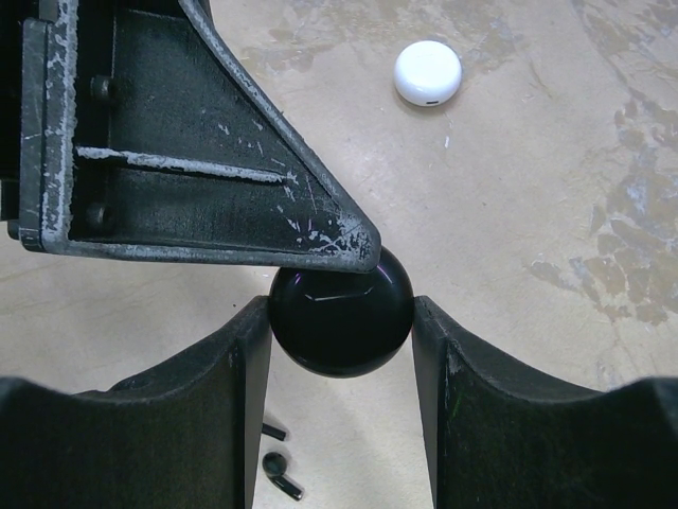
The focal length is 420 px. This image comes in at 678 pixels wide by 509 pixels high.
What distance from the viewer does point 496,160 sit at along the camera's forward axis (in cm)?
30.0

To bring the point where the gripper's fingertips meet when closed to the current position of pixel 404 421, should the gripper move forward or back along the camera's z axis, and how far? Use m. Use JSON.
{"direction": "forward", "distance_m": 0.109}

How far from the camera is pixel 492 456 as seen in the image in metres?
0.067

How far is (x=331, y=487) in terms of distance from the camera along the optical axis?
0.820 ft

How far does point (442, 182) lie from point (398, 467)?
0.622 feet

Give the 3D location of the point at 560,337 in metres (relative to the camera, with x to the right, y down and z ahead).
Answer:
(0.140, 0.050, 0.269)

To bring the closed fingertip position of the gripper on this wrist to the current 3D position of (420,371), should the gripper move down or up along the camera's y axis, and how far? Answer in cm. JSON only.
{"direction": "down", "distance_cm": 1.9}

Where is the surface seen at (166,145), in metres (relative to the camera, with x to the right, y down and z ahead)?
(-0.046, -0.029, 0.106)

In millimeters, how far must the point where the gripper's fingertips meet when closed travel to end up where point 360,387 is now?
132

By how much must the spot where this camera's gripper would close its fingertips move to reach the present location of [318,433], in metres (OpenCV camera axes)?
(-0.016, 0.092, 0.108)

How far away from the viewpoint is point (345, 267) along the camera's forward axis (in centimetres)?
12.0

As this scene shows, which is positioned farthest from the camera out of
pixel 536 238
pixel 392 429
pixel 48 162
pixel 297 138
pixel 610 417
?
pixel 536 238

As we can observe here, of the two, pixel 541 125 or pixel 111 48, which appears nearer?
pixel 111 48

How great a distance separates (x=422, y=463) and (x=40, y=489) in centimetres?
24.7

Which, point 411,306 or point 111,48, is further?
point 411,306

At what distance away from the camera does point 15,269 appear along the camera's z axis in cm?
28.6

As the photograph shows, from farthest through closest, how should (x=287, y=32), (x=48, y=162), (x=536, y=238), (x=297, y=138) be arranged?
(x=287, y=32), (x=536, y=238), (x=297, y=138), (x=48, y=162)

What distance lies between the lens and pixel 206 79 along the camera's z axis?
0.348 feet

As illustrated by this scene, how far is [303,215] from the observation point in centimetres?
11.6

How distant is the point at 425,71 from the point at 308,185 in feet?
0.730

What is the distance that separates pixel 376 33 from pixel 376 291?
272 millimetres

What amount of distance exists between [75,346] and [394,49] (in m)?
0.315

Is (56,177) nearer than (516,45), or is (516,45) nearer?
(56,177)

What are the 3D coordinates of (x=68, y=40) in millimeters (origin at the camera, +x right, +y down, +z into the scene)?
(-58, -46, 86)

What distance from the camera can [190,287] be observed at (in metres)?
0.281

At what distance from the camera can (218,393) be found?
0.084 metres

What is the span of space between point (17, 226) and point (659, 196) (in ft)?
1.179
